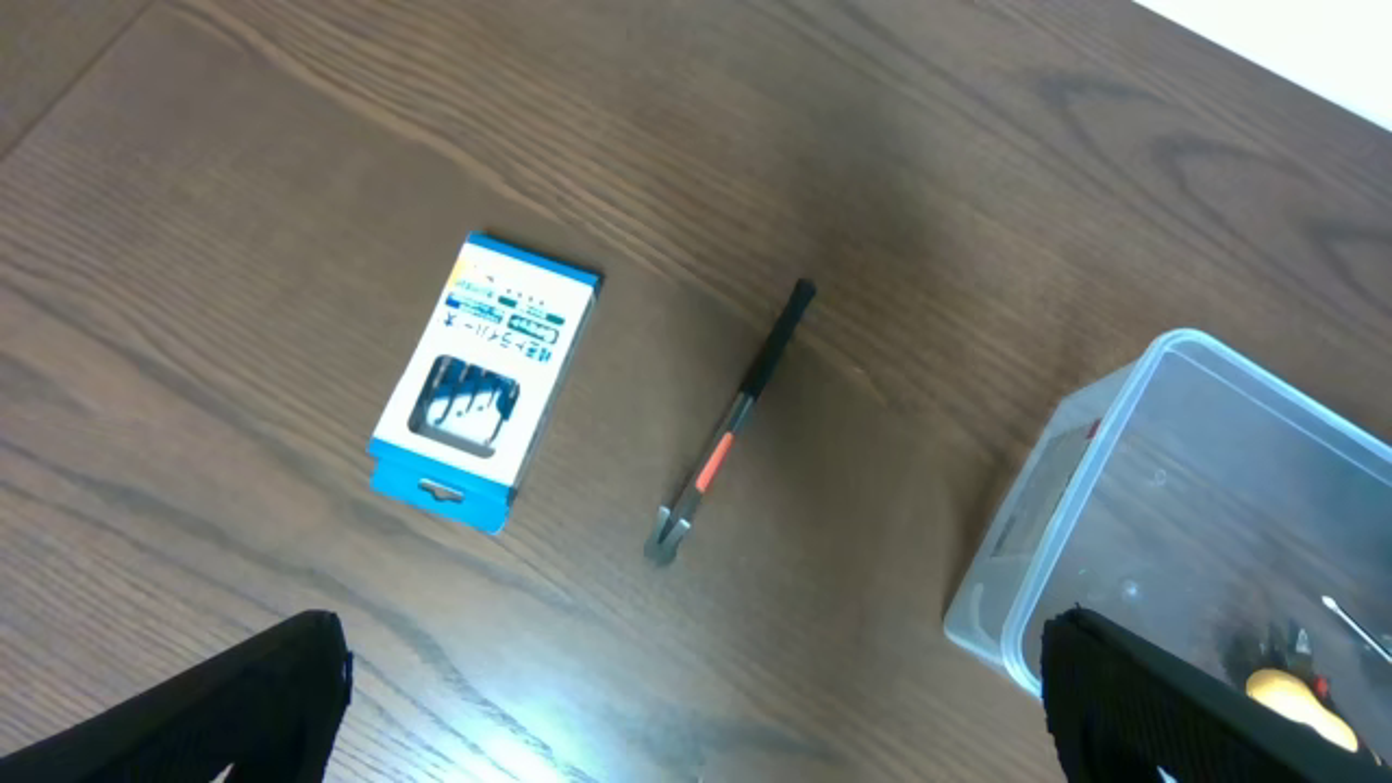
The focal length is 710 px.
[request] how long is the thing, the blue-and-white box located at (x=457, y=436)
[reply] Roughly 0.149 m.
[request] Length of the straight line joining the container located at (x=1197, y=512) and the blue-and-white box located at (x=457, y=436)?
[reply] ~0.423 m
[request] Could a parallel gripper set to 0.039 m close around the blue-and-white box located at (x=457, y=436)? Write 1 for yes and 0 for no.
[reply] 0
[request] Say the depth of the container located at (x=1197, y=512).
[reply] Close to 0.410 m.
